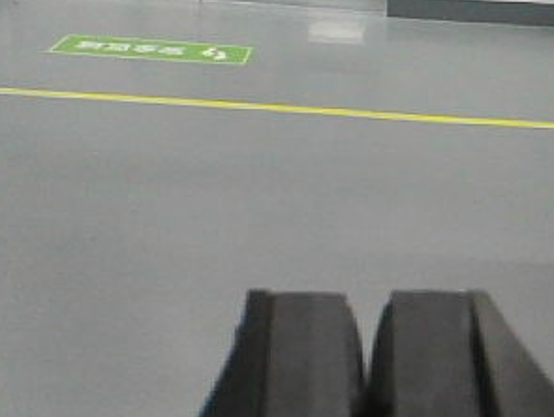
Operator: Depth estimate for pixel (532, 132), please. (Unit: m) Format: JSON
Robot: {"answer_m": 2.924}
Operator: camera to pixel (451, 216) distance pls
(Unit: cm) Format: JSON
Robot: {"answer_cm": 234.2}
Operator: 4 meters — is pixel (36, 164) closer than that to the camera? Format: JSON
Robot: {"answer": true}
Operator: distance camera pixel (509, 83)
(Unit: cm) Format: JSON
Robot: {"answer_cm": 339.7}
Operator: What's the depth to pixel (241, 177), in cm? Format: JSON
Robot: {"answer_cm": 254.1}
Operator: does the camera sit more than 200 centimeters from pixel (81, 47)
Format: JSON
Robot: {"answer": true}
